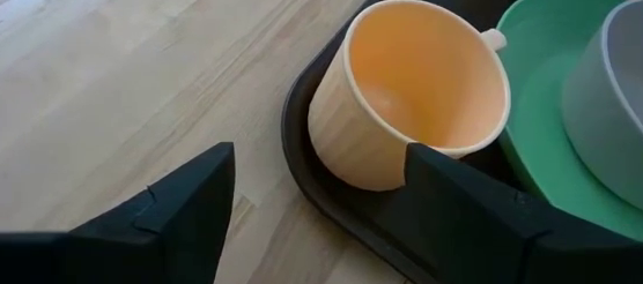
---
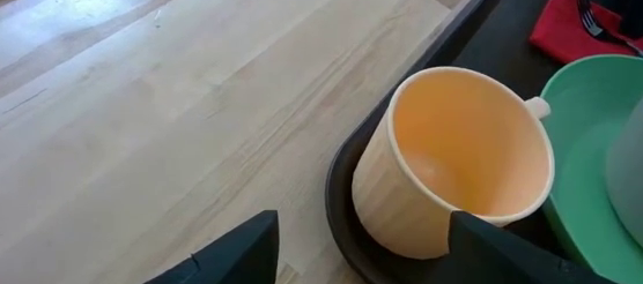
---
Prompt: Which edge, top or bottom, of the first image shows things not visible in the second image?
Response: bottom

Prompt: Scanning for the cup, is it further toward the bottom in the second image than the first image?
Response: yes

